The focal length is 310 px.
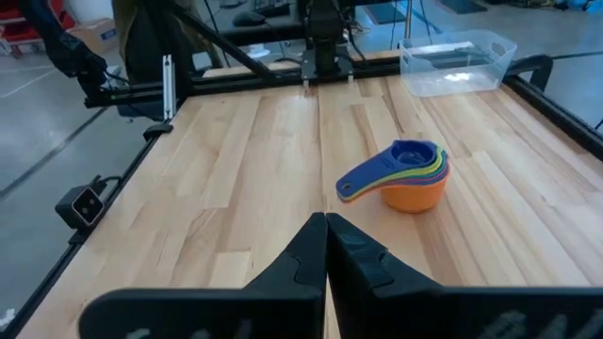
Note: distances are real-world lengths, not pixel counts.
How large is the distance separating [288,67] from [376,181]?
603mm

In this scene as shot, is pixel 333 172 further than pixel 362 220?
Yes

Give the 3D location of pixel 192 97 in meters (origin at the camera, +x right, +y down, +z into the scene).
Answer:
(-0.272, -0.193, 0.780)

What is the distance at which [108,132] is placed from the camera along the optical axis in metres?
2.62

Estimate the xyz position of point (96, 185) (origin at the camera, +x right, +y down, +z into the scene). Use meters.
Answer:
(-0.310, 0.020, 0.463)

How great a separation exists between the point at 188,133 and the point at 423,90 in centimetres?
49.8

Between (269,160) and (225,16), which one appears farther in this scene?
(225,16)

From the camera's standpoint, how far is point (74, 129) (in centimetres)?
274.6

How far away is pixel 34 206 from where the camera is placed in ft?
6.26

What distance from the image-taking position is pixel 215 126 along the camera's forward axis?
640 millimetres

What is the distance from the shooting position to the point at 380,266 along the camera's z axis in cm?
6.7

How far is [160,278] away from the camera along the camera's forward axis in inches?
14.15

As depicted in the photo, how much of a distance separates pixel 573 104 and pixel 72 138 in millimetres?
3997

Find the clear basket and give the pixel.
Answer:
(460, 61)

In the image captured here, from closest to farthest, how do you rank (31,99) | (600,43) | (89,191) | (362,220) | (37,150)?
1. (362,220)
2. (89,191)
3. (37,150)
4. (600,43)
5. (31,99)

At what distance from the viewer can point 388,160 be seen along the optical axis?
1.212 feet

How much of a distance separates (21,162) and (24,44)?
407.1 cm

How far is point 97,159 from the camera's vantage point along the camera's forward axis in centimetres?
227.9
